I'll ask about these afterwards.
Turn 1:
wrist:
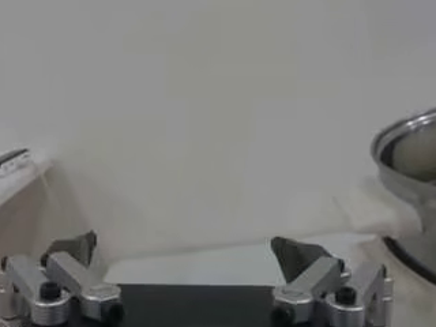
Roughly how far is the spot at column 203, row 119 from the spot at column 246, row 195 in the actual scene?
around 5.6in
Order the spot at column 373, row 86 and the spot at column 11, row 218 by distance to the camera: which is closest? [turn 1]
the spot at column 373, row 86
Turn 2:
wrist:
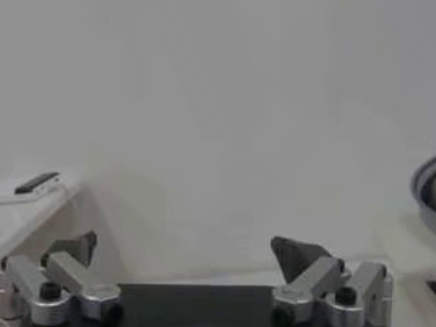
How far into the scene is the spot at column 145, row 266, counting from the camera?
around 31.7in
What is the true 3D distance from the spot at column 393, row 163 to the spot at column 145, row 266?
around 17.5in
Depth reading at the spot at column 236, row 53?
around 27.5in
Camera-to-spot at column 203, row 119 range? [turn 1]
around 28.6in
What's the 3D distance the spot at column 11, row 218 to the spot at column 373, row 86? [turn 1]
around 25.9in
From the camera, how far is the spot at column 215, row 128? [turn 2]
around 28.8in
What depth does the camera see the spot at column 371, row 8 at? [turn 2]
around 25.9in
